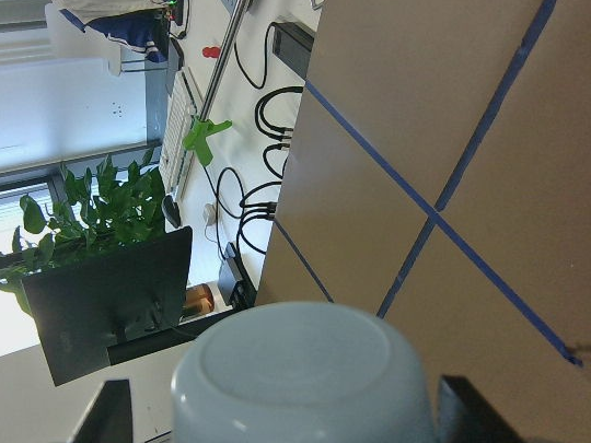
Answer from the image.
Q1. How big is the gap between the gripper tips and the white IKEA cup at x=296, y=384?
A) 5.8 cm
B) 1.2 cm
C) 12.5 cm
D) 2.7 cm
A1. A

